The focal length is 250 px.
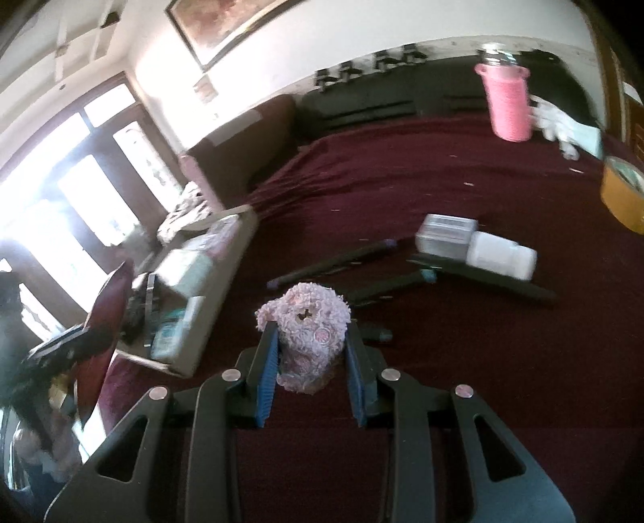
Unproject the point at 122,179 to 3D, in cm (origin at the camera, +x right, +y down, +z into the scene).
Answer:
(-223.3, -100.4, 220.6)

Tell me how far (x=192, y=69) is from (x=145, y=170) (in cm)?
140.2

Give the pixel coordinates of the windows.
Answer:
(60, 209)

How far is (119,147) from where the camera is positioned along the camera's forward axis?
6.856ft

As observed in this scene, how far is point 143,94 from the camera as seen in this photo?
2113 mm

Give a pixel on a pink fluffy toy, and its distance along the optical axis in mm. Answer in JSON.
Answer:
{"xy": [306, 322], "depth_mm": 113}

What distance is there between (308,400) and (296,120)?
1769 mm

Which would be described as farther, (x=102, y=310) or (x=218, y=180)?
(x=218, y=180)

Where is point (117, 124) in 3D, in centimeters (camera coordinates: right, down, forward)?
(-237.8, -172.8, 200.3)

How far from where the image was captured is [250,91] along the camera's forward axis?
5.581 ft

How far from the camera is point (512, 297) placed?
0.15 m

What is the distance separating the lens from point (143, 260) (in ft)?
8.35

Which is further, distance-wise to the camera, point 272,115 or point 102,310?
point 272,115

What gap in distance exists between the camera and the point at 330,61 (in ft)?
4.07

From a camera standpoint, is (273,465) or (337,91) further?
(337,91)

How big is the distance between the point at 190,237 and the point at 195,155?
904mm

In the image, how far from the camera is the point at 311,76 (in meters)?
1.39

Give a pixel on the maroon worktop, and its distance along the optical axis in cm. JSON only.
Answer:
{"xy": [443, 362], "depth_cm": 15.2}

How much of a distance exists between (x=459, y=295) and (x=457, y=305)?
11 millimetres

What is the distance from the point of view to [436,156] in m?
0.35
